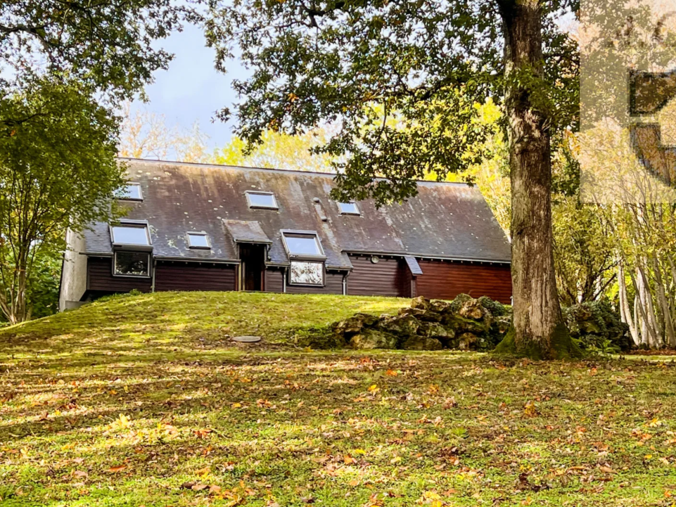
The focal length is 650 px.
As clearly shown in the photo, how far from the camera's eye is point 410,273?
29.3m

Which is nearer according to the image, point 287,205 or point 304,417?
point 304,417

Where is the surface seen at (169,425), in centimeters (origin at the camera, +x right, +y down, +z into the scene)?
(-164, 168, 627)

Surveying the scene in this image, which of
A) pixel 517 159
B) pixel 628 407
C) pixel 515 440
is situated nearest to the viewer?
pixel 515 440

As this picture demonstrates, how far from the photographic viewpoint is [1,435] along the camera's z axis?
19.5 feet

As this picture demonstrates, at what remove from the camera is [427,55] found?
41.8 ft

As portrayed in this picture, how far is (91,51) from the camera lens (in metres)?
14.1

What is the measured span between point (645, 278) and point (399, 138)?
415 inches

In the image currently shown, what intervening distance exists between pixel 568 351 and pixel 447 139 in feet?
17.8

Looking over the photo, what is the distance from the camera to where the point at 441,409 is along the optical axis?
23.4ft

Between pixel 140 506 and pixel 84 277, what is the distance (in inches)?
932

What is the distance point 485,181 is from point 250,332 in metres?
23.4

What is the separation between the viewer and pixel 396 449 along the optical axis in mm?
5608

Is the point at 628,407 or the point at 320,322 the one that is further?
the point at 320,322

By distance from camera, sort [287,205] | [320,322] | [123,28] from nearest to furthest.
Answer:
[123,28]
[320,322]
[287,205]

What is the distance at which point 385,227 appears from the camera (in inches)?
1229

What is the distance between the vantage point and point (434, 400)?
7.55m

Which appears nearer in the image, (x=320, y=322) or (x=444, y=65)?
(x=444, y=65)

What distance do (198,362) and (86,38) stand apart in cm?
786

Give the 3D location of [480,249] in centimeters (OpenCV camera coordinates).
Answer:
(671, -16, 3102)

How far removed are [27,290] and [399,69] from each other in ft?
79.5

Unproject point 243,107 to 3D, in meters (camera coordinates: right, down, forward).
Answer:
(-1.87, -2.91, 12.86)

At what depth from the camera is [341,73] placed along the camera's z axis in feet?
40.3
